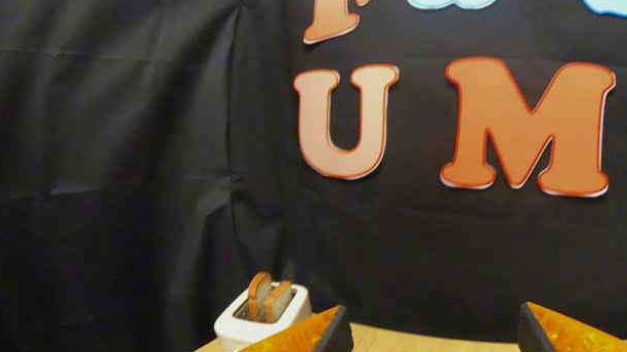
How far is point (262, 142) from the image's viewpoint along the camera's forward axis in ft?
3.369

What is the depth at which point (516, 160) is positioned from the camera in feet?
1.887

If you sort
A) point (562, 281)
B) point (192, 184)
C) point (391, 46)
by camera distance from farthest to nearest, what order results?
point (192, 184)
point (391, 46)
point (562, 281)

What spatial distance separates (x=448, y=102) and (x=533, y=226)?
35.6 centimetres

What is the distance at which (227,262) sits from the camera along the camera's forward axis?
1.039 meters

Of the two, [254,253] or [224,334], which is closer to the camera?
[224,334]

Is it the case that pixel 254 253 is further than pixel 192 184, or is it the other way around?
pixel 254 253

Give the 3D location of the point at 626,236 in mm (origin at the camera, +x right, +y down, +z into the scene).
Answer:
(610, 154, 446)

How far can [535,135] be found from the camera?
0.545m

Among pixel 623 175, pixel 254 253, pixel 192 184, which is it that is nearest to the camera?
pixel 623 175

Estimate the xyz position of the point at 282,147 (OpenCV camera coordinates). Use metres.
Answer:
(-0.094, -0.091, 0.975)

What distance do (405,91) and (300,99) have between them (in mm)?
304

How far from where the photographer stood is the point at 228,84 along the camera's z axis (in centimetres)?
106.4

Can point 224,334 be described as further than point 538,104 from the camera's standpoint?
No

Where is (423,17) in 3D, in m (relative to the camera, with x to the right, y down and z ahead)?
(0.226, -0.426, 0.672)

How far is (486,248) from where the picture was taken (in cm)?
63.7

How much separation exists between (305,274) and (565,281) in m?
0.727

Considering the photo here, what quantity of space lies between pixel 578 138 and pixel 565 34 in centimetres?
26.1

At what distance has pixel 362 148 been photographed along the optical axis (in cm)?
79.4

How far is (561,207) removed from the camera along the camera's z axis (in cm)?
52.9

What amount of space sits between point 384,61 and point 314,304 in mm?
834

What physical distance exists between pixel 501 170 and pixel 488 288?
315mm

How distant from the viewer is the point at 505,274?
2.018 feet
